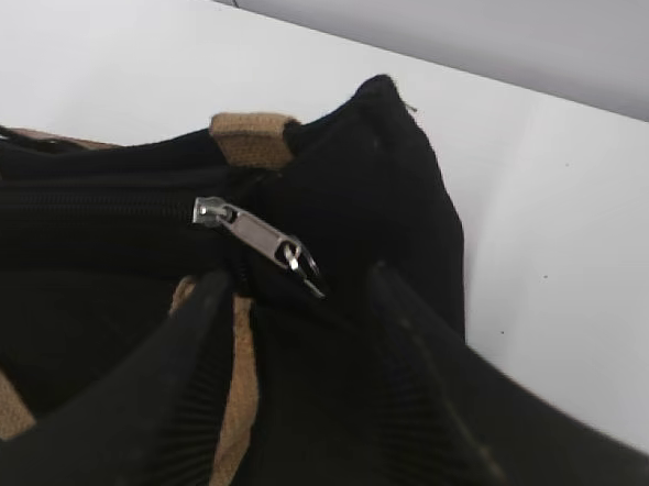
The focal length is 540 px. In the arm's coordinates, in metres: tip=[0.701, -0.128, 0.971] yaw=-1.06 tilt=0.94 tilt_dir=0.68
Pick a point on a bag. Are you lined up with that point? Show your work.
Bag: pixel (221, 305)
Spot straight below the gripper: (377, 420)
Offset right in the image: about -0.010 m
Offset up in the image: about -0.004 m
Image right, in the arm's axes = (cos(yaw), sin(yaw)) = (cos(-1.06), sin(-1.06)) = (0.489, -0.872)
Image up, in the arm's axes = (-sin(yaw), cos(yaw)) = (0.872, 0.489)
Move = offset right * image right + offset up * image up = -0.010 * (0.489, -0.872) + (-0.004) * (0.872, 0.489) = (-0.008, 0.007) m
Goal = tip + move = (0.701, -0.128) + (-0.008, 0.007) = (0.693, -0.121) m
Length of the move = sqrt((-0.008)^2 + 0.007^2) = 0.011 m
Lined up (within 0.02 m)? 0.011 < 0.02, so yes
